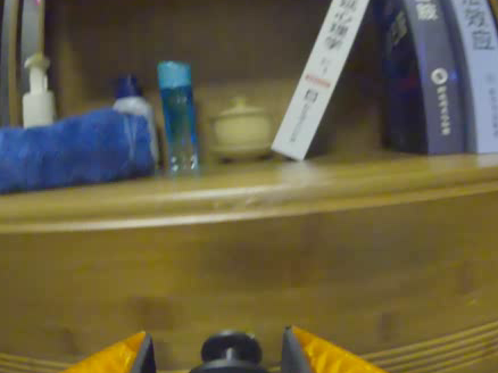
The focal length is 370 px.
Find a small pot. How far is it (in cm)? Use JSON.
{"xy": [241, 125], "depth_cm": 41.3}
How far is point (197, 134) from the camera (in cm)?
47.1
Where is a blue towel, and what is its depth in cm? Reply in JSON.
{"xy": [90, 148], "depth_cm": 28.8}
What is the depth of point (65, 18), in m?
0.505
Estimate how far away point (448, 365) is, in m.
0.154
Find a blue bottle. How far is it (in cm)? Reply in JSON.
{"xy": [176, 94], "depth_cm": 43.1}
